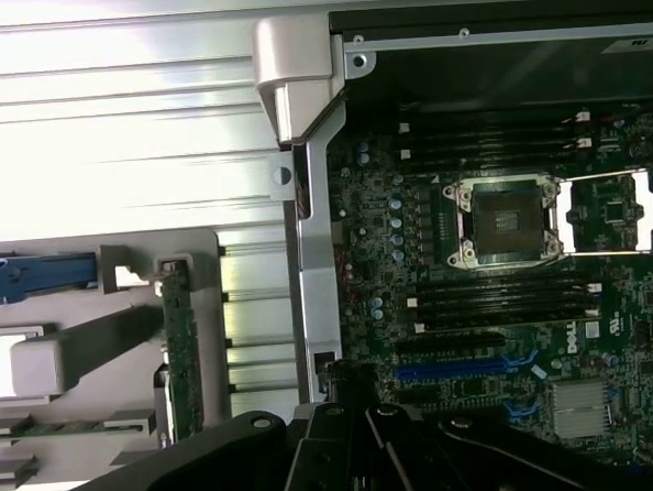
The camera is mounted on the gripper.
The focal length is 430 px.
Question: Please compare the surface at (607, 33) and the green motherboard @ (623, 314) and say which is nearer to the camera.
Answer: surface at (607, 33)

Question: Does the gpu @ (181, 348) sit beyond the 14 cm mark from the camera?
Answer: yes

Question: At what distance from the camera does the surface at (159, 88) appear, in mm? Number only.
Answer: 366

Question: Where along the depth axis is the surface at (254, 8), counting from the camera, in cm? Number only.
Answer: 36.3

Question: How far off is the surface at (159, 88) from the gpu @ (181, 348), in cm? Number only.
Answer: 21.7

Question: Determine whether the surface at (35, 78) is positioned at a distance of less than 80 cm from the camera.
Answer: yes

